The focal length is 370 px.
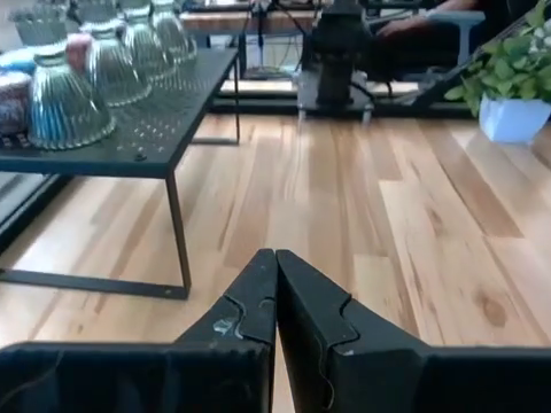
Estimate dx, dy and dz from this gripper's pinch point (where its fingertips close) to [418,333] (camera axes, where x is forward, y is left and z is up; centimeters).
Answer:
(19.8, -11.4, -8.1)

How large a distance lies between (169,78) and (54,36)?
0.144m

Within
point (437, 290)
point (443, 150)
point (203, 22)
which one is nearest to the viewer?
point (437, 290)

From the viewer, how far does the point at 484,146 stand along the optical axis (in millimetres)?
575

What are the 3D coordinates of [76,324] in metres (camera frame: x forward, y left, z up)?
(0.302, 0.171, -0.101)

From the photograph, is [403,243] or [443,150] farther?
[443,150]

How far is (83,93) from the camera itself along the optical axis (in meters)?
0.283

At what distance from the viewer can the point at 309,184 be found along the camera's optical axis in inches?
19.07

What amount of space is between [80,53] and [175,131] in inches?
4.59

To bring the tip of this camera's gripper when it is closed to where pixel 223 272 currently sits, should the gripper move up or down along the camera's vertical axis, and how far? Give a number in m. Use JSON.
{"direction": "down", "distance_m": 0.043}

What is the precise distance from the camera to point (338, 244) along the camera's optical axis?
15.43 inches

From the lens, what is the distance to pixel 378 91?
0.683 m

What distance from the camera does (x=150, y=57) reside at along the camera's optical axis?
1.282 feet

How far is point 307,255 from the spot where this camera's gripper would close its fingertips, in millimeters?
271

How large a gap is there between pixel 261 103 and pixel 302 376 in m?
0.623

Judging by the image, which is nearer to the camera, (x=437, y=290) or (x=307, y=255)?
(x=437, y=290)

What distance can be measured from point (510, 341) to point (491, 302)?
39 millimetres

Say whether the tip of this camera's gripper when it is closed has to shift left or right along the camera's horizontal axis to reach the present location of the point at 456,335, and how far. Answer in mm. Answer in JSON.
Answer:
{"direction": "right", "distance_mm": 143}

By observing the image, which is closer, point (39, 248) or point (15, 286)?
point (15, 286)

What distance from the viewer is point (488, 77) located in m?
0.529

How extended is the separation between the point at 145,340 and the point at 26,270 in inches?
6.41

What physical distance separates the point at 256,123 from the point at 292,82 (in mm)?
135

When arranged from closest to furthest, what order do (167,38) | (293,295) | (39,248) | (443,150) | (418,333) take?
1. (293,295)
2. (418,333)
3. (39,248)
4. (167,38)
5. (443,150)

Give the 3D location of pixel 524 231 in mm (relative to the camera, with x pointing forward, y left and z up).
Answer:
(417, -262, -26)

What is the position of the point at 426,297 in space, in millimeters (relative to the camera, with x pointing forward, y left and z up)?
(338, -132, -80)

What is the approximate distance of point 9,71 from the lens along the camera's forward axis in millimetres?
293

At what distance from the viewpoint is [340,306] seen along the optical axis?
2.82 inches
